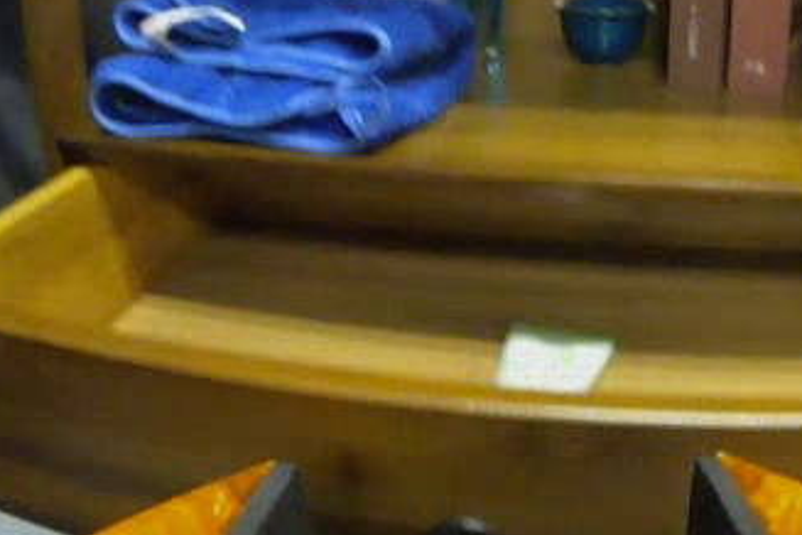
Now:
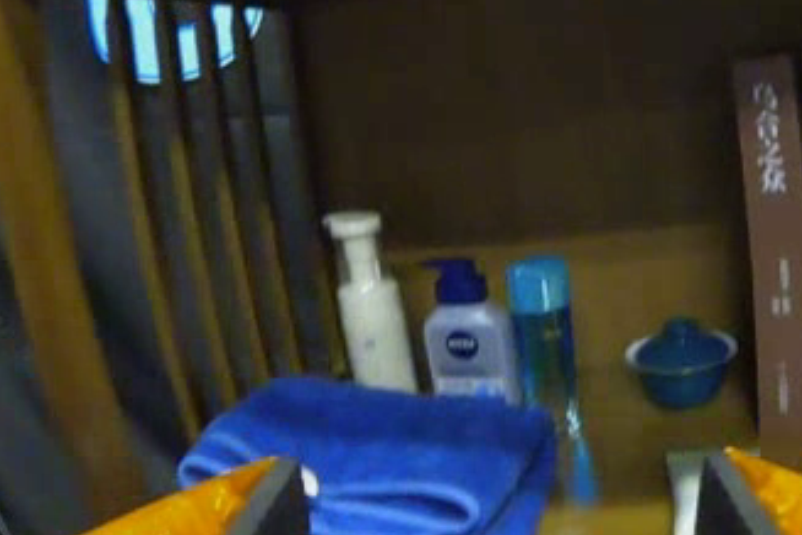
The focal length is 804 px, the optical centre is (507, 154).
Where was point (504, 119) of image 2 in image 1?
out of view
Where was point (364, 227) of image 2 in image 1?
out of view
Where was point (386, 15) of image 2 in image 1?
out of view
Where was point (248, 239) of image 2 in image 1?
out of view
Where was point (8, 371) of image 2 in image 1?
out of view
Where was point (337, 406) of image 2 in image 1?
out of view
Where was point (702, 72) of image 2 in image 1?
out of view
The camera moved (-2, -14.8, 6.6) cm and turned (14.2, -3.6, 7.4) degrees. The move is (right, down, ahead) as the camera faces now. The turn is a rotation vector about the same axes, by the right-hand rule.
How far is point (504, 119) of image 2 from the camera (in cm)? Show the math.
In image 1: out of view, so can't triangulate
Depth: about 65.2 cm
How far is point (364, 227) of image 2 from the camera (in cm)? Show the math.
In image 1: out of view, so can't triangulate
Depth: about 53.8 cm
